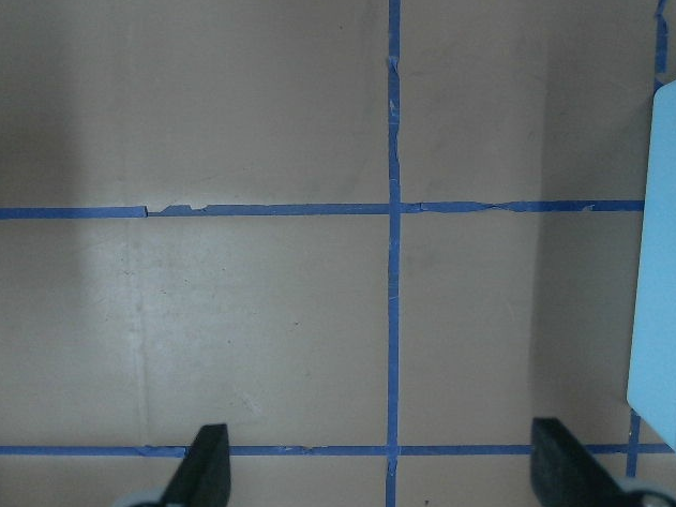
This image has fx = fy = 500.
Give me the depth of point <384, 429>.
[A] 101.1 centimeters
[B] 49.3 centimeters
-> B
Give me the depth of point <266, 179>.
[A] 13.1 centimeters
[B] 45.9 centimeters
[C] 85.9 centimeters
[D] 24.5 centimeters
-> B
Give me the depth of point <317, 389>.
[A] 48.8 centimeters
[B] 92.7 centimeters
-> A
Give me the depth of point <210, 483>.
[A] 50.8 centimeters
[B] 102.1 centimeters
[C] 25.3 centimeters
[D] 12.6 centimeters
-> D
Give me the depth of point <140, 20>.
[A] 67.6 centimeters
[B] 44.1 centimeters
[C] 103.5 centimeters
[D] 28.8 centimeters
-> B
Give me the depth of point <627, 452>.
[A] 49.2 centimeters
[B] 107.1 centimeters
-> A
